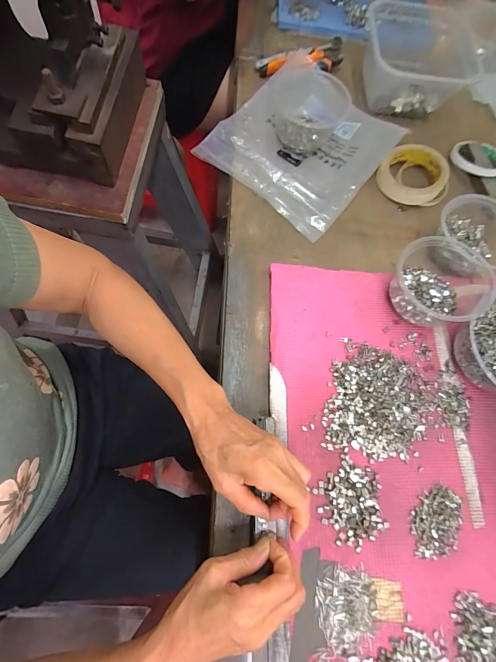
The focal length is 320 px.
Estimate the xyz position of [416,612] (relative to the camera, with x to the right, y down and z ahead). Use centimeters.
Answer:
(17.1, 28.7, 31.5)

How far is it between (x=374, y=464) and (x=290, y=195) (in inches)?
15.20

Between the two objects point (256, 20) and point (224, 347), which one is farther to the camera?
point (256, 20)

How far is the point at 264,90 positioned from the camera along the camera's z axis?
1.780 feet

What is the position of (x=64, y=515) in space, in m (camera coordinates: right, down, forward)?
(-0.260, 0.262, 0.421)

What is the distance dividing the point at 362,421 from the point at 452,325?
0.19 meters

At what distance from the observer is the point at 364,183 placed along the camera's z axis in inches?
19.74

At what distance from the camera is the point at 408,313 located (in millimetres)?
419

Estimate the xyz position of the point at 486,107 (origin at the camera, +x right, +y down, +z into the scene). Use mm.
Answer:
(419, -390, 609)

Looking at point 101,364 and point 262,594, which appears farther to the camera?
point 101,364

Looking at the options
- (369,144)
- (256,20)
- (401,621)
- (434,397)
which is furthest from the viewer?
(256,20)

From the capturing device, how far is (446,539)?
34.0 centimetres

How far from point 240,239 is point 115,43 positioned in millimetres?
341

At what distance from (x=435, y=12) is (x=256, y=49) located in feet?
0.95

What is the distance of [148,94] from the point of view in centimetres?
58.0

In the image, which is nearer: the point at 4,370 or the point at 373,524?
the point at 4,370

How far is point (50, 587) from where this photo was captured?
1.257ft

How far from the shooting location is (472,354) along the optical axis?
0.38 meters

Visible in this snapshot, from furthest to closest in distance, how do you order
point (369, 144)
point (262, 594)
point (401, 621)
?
1. point (369, 144)
2. point (401, 621)
3. point (262, 594)

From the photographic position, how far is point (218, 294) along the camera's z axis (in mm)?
1165

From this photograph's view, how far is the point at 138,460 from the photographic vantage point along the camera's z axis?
0.55 m

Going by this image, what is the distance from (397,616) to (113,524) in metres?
0.37

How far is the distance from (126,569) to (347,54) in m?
0.89
